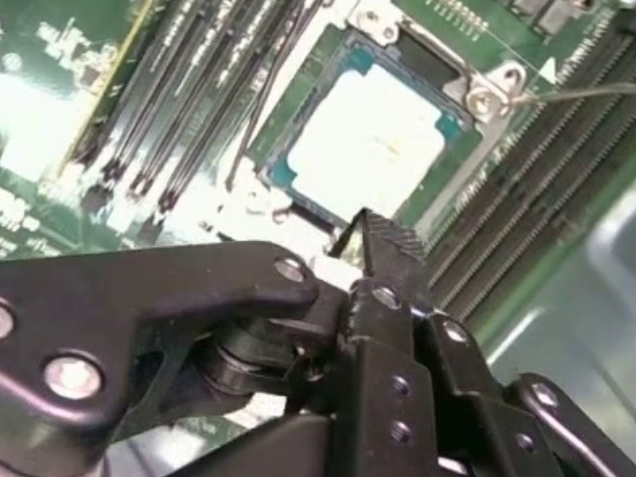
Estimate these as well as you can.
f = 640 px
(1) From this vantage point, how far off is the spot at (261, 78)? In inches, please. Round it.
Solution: 9 inches.
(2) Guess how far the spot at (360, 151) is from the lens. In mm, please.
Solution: 222 millimetres.
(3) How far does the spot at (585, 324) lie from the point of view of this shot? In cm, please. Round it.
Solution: 22 centimetres.
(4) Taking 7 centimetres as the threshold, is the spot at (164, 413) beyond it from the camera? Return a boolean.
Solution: True
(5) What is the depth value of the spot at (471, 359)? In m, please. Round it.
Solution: 0.13 metres.
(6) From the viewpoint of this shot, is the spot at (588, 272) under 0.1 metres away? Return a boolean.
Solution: False
